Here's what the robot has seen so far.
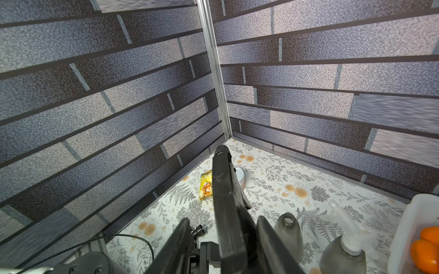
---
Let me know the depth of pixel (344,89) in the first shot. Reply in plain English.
18.9 inches from the camera.

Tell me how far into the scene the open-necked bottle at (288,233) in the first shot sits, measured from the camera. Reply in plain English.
The open-necked bottle at (288,233) in the first shot sits about 13.8 inches away.

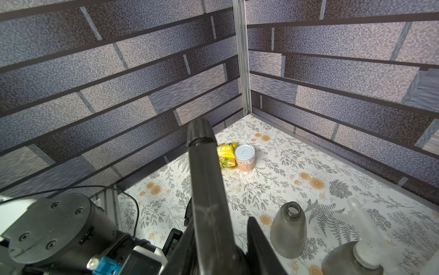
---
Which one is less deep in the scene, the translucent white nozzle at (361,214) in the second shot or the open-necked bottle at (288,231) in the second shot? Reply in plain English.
That would be the translucent white nozzle.

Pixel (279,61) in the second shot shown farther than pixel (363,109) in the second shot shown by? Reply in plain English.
Estimated 6.0 inches.

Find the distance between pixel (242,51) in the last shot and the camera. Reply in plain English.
Somewhere near 28.0 inches.

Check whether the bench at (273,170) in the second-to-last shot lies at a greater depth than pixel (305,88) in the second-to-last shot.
Yes.

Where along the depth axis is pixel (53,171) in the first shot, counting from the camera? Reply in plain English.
Roughly 17.6 inches.

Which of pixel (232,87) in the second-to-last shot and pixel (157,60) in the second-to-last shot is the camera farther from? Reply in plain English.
Probably pixel (232,87) in the second-to-last shot.

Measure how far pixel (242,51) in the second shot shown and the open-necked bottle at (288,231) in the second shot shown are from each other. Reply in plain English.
I get 26.9 inches.

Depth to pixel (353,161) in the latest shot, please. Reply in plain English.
21.5 inches, roughly.

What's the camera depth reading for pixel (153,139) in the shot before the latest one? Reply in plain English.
Depth: 25.2 inches.

